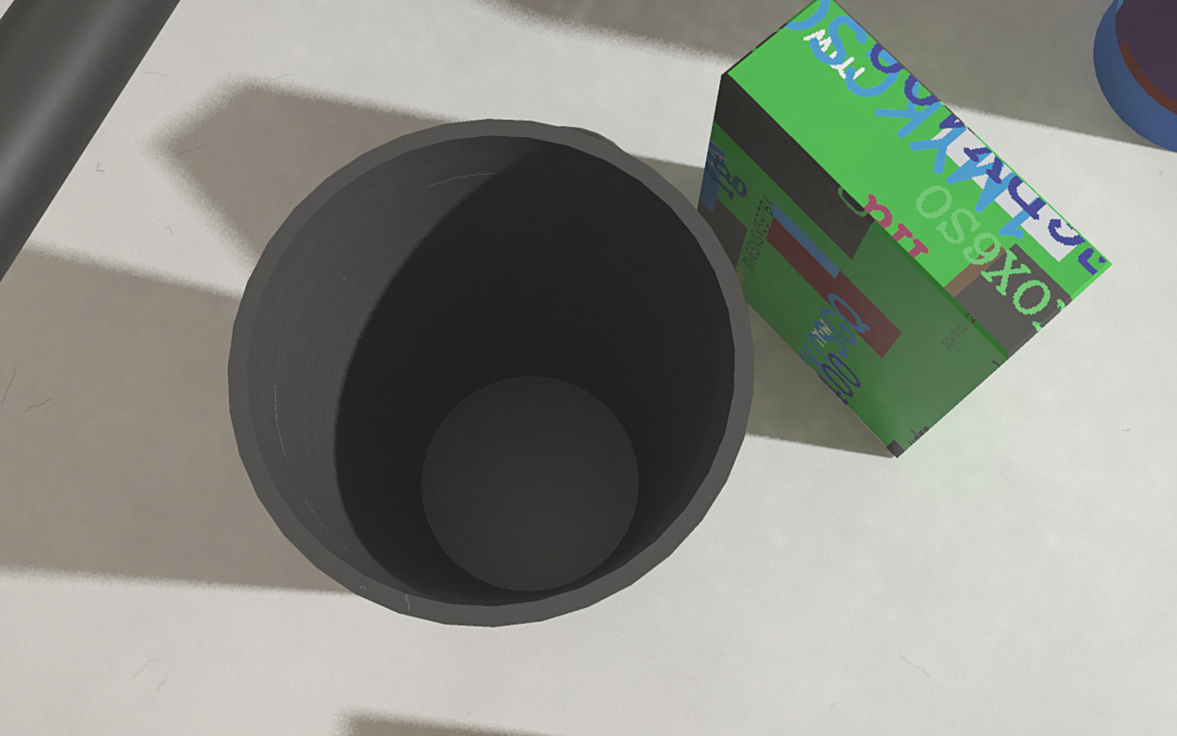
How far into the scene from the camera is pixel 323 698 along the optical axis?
0.942ft

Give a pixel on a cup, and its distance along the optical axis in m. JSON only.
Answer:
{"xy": [491, 373], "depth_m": 0.297}

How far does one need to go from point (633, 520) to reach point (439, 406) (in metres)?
0.052

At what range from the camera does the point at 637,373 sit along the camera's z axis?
26.6 cm

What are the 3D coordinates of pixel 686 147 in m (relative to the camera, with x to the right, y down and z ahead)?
(0.025, -0.056, 0.322)

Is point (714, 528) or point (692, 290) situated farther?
point (714, 528)

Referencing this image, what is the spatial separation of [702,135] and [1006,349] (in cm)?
12.8

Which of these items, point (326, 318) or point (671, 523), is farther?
point (326, 318)

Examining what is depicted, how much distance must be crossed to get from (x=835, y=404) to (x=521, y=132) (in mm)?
130

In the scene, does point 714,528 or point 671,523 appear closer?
point 671,523

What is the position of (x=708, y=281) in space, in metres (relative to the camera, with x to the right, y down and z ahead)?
(0.019, -0.014, 0.203)

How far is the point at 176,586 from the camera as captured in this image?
29.4cm

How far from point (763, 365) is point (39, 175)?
0.558 feet

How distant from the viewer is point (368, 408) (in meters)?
0.254

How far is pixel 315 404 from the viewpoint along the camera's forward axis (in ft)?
0.740

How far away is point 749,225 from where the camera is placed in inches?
10.75

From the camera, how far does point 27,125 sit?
19.9 cm

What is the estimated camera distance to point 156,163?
1.061 ft
